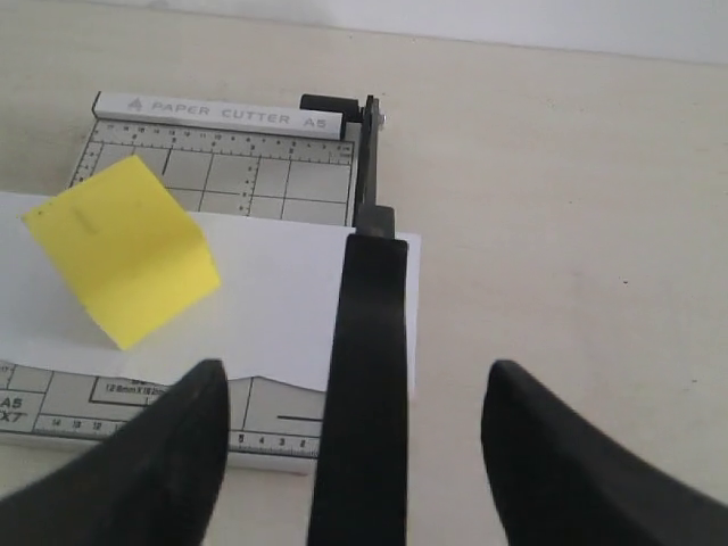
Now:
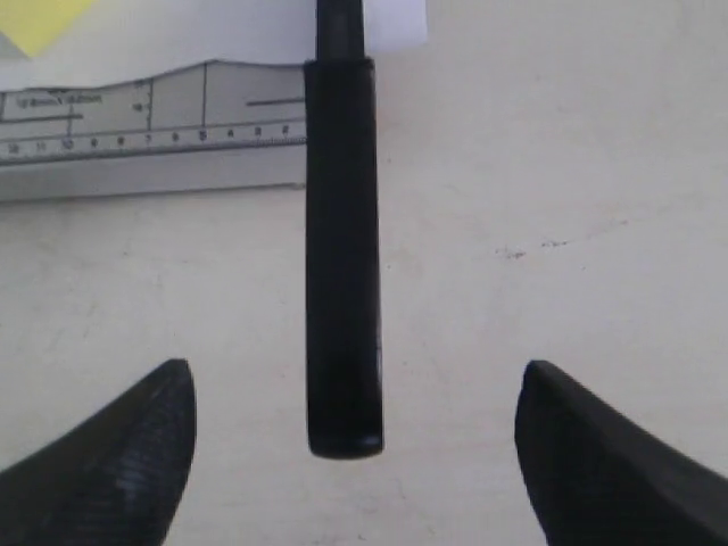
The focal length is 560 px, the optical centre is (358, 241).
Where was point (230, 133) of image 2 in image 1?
[261, 440]
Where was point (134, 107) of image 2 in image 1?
hidden
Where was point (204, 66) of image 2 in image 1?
[251, 379]
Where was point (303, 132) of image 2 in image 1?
[316, 448]
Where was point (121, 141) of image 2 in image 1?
hidden
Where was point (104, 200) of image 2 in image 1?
hidden
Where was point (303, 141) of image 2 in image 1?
[315, 456]
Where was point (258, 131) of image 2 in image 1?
[282, 441]
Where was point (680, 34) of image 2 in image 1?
[598, 393]
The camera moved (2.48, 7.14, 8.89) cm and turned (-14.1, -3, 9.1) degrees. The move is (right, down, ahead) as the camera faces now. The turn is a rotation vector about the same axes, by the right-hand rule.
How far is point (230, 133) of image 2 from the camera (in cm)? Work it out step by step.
In image 1: (261, 440)
Lens distortion: small
With the camera's turn undone = (261, 440) rotated by (14.1, 3, -9.1) degrees = (316, 304)
Parallax in y = 304 - 133 = 171 px
Pixels from centre = 304 - 241 = 63 px
Depth = (focal length × move down - pixels from centre × move ahead) / parallax = (560 × 7.14 - 63 × 8.89) / 171 = (3998.4 - 560.07) / 171 = 3438.33 / 171 = 20.1 cm
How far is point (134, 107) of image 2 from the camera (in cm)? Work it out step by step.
In image 1: hidden, so can't triangulate
Depth ≈ 21.2 cm
